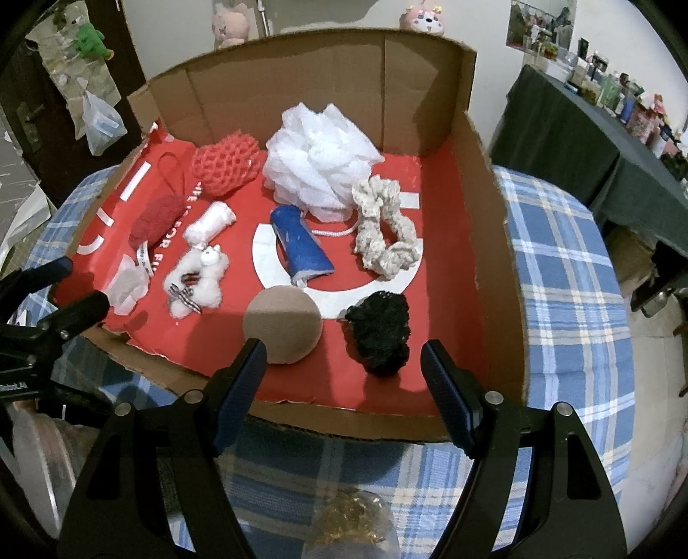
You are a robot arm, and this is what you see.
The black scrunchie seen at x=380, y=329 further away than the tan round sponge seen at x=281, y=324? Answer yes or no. no
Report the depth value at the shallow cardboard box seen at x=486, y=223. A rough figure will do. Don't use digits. one hundred forty millimetres
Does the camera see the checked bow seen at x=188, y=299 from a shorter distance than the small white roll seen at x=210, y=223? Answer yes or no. yes
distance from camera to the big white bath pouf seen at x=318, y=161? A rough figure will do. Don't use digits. one hundred eighty-six millimetres
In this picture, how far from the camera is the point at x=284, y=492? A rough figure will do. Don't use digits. one hundred eighteen millimetres
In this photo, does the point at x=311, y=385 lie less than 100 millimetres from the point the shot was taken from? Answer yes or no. no
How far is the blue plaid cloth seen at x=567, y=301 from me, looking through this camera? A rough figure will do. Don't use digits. one hundred sixty-four millimetres
